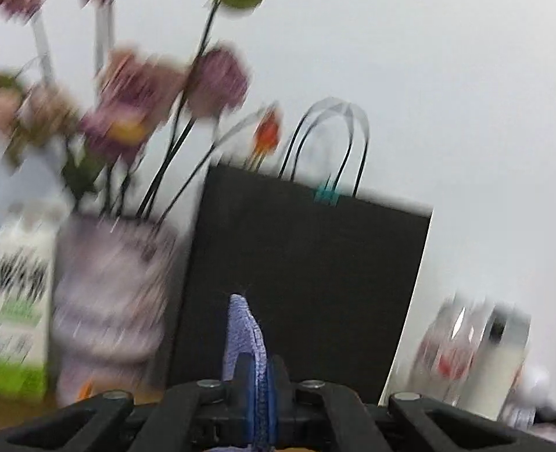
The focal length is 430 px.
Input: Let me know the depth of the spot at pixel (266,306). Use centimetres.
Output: The depth is 46.8 cm.
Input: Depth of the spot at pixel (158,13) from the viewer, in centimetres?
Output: 51.6 cm or so.
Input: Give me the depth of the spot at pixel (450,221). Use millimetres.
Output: The camera is 615 mm from the spot at pixel (450,221).
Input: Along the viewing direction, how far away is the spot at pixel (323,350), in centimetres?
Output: That's 48.0 cm.
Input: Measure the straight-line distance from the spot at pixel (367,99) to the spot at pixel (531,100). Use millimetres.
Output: Estimated: 308 mm.
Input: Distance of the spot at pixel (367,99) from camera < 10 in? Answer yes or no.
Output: no
